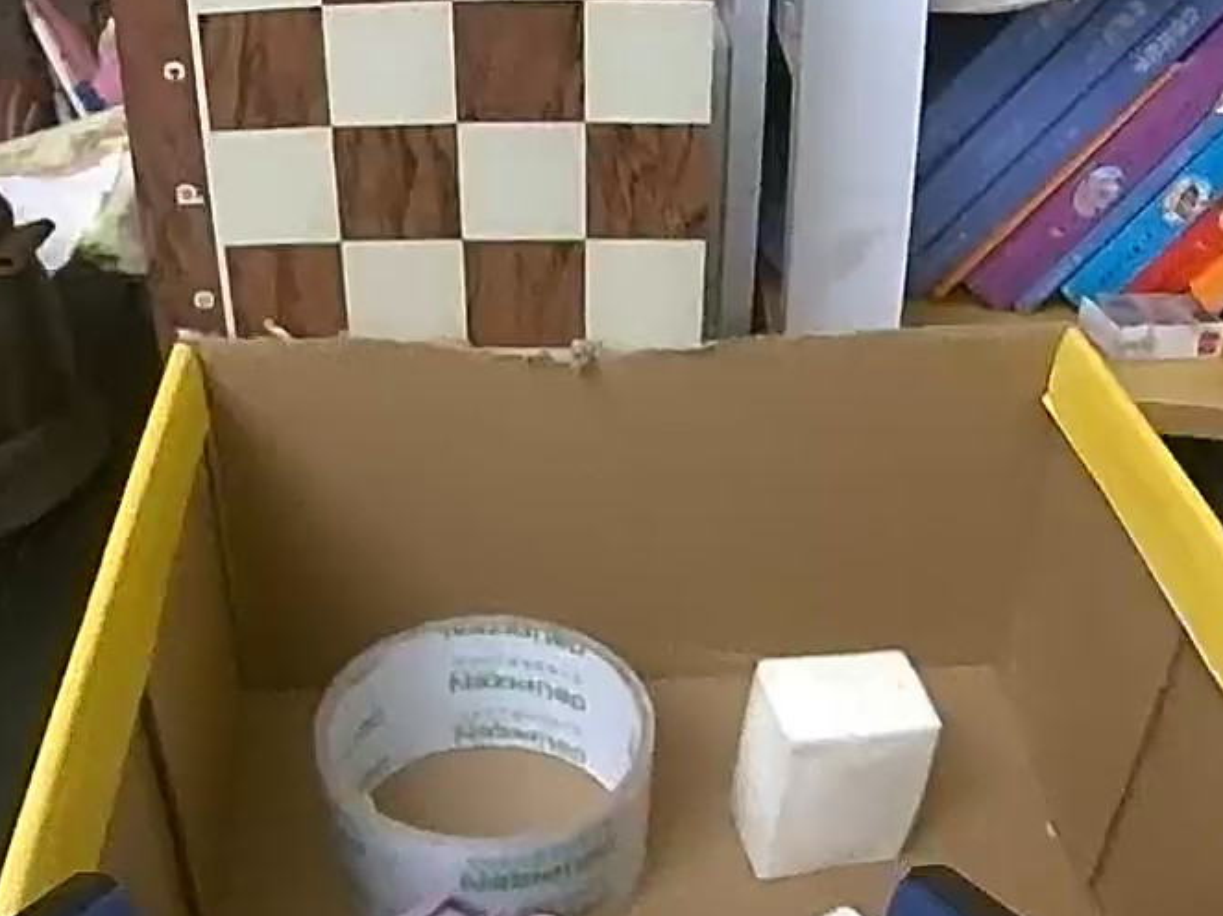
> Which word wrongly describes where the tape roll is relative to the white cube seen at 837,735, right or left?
right
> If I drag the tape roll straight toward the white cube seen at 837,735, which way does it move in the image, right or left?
right
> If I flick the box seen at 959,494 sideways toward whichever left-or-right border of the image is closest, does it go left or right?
right
